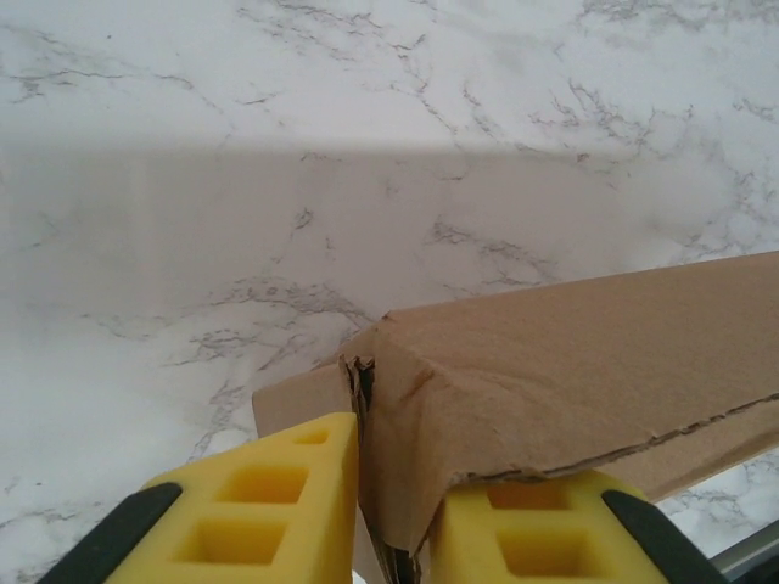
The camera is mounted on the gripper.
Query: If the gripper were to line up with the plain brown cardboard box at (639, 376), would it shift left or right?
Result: right
